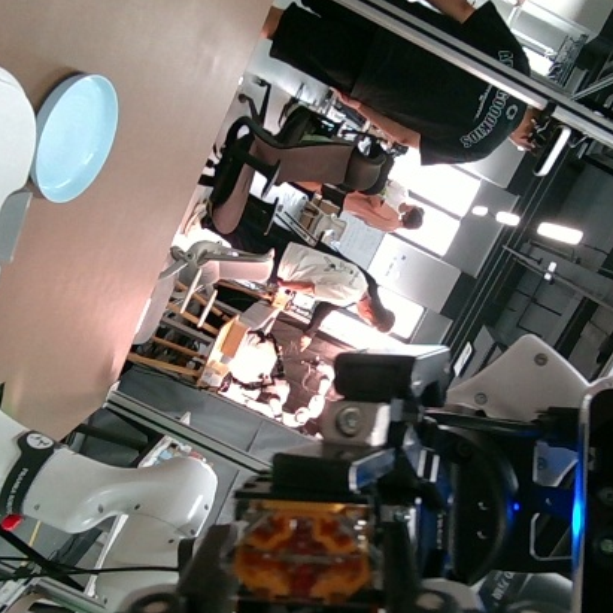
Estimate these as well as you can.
Query: Let's figure out how wide the switch is.
Result: 3.0 cm.
Query: Find the distance between the switch and the camera.
Result: 13.3 cm.
